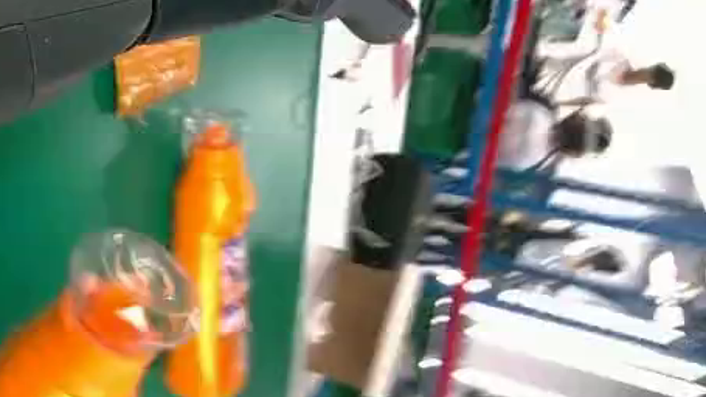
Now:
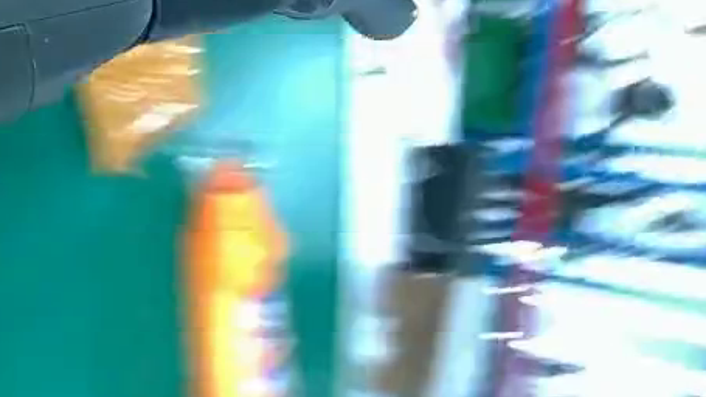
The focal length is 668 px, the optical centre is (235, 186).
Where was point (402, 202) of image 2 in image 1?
[354, 199]
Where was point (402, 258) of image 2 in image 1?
[348, 248]
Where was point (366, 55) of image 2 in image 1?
[333, 60]
